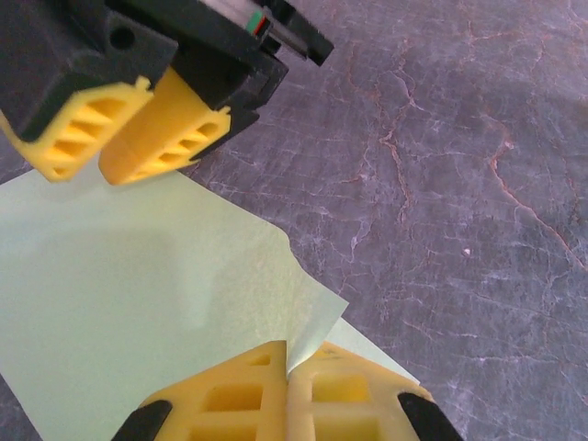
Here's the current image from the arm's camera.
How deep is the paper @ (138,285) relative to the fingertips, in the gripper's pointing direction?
~5 centimeters

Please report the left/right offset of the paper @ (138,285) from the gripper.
6 centimeters left

